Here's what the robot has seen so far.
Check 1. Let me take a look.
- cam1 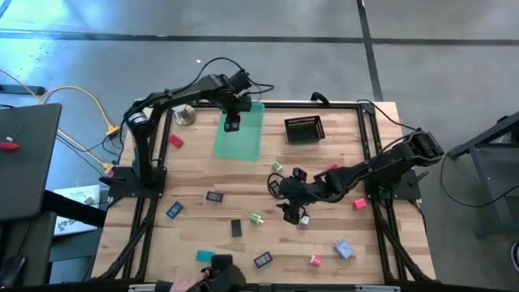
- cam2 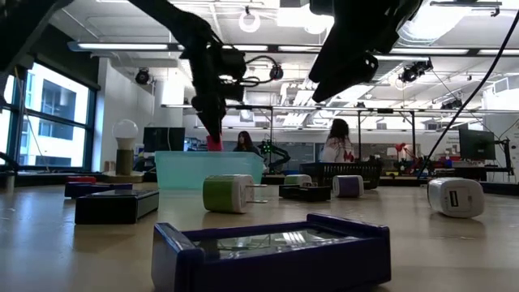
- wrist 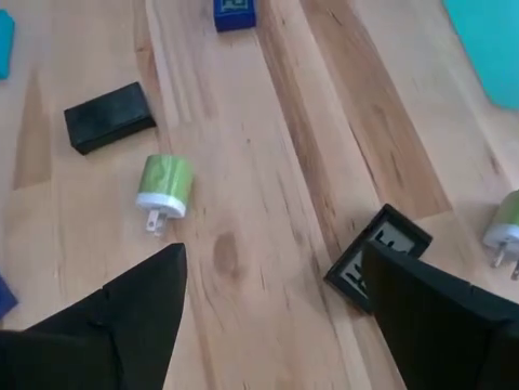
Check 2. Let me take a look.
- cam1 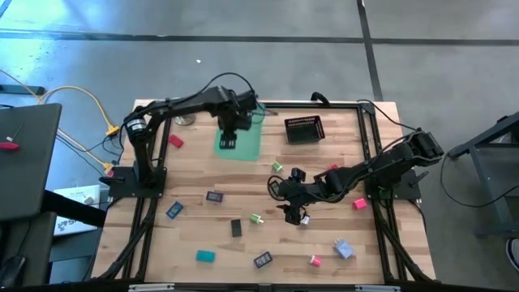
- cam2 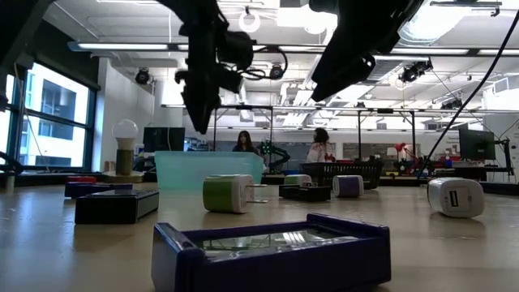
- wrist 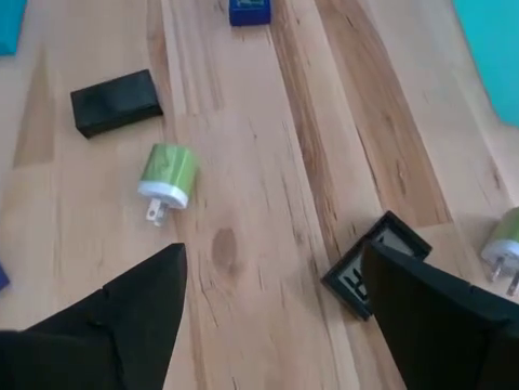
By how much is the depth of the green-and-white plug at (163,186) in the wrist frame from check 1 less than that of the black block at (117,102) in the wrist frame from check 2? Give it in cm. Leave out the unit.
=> 3.6
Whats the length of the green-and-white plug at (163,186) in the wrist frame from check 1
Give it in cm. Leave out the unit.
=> 5.2
